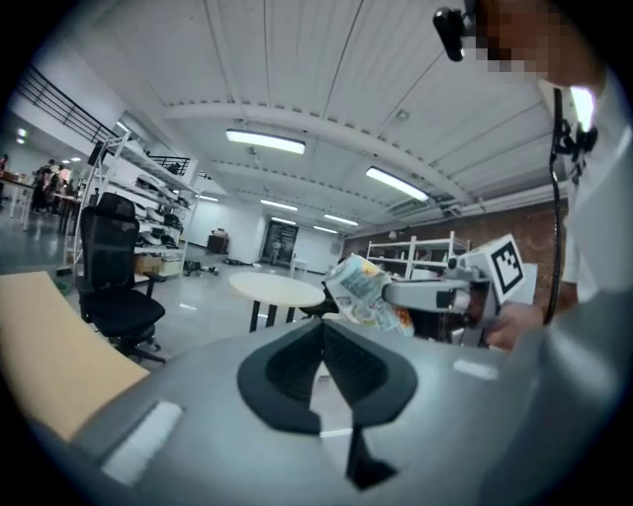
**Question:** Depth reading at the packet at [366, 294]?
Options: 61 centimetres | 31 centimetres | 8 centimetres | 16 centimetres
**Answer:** 16 centimetres

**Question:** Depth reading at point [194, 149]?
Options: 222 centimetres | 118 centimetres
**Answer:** 222 centimetres

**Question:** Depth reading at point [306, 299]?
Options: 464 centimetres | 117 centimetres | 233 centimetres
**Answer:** 117 centimetres

